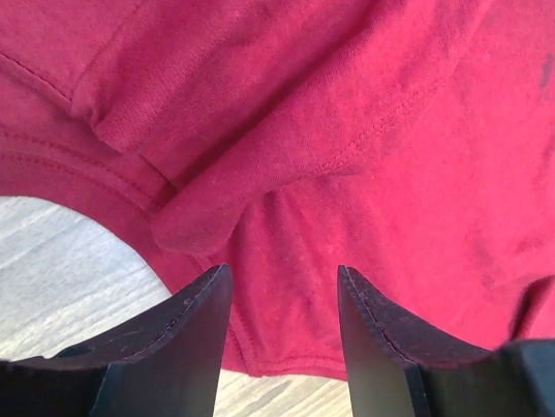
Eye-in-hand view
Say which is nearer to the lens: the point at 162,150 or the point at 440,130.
point at 162,150
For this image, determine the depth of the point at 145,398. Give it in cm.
6.9
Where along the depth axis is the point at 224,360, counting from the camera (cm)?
22.1
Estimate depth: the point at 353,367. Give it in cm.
10.6
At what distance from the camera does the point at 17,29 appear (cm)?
14.4
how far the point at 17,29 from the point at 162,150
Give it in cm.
6.2
